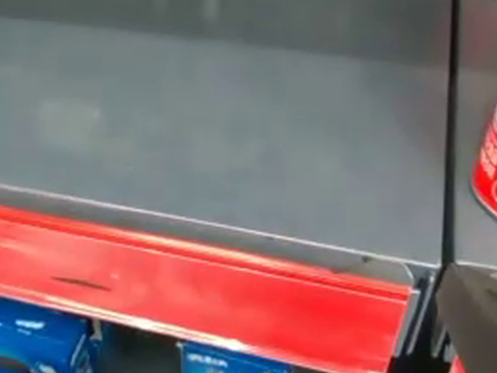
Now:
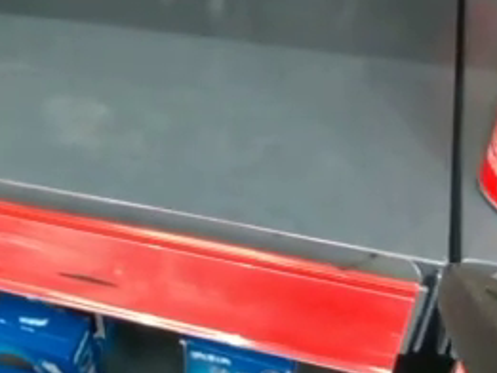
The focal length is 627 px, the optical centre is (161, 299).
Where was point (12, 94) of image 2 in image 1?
[5, 97]
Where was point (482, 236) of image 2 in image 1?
[475, 239]
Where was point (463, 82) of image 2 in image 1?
[457, 84]
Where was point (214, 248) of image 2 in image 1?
[206, 251]
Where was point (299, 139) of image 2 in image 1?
[293, 142]
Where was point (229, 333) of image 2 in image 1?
[225, 337]
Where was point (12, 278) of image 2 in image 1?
[7, 283]
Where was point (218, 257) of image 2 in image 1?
[210, 261]
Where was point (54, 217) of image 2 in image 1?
[46, 221]
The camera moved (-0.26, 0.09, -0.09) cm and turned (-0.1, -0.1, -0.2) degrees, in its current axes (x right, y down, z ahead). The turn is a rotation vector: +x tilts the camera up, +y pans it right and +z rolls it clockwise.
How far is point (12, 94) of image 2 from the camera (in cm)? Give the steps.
Same point in image 1: (5, 97)
Lens distortion: small
Corrected for the turn = (5, 97) rotated by (0.1, 0.1, 0.2) degrees = (7, 95)
Disparity in x = 7 - 12 = -5 px, too small to triangulate
Depth by eye ≈ 31.9 cm
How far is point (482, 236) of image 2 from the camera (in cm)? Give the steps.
Same point in image 1: (475, 239)
Lens distortion: small
Corrected for the turn = (475, 239) rotated by (0.1, 0.1, 0.2) degrees = (477, 239)
Disparity in x = 477 - 482 = -5 px, too small to triangulate
Depth by eye ≈ 23.8 cm
